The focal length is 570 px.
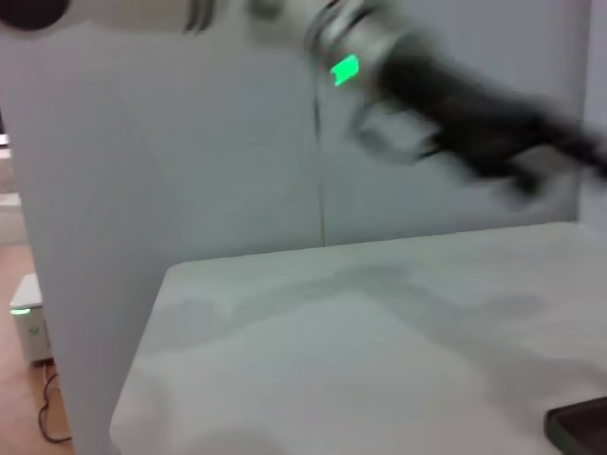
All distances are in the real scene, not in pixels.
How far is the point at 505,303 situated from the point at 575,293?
0.267 ft

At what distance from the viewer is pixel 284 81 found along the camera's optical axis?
717mm

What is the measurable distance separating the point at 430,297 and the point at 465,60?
333mm

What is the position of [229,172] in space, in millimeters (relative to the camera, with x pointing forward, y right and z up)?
(739, -104, 72)

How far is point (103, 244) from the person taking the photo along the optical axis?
2.434ft

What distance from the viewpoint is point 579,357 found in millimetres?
480

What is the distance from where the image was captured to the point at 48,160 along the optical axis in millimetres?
702

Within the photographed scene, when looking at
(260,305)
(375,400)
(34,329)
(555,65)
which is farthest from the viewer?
(34,329)

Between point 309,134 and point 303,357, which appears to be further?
point 309,134

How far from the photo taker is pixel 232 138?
72.7cm

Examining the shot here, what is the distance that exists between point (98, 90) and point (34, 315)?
1.43 meters

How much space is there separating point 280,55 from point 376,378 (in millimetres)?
424

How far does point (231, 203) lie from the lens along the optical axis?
0.75 m

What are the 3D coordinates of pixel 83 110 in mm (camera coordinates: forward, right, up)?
(691, -269, 142)

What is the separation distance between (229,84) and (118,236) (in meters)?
0.24

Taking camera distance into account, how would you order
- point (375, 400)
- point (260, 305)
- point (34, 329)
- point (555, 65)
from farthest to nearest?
point (34, 329) > point (555, 65) > point (260, 305) > point (375, 400)

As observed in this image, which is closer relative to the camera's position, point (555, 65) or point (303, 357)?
point (303, 357)

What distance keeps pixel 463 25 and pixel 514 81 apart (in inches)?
4.22

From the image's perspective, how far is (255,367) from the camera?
0.48 meters

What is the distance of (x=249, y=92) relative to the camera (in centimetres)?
71.5

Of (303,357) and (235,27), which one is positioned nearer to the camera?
(303,357)

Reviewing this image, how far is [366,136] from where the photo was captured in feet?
2.48

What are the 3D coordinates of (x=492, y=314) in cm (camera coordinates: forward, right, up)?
(56.3, 17.8, -8.3)
